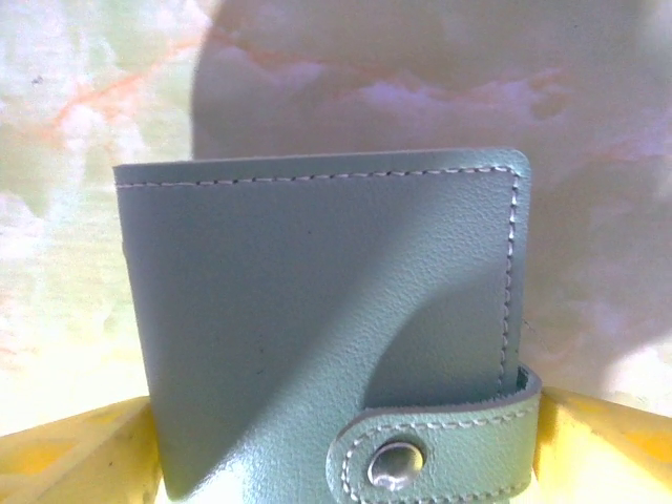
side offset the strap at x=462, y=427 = 20 mm right.
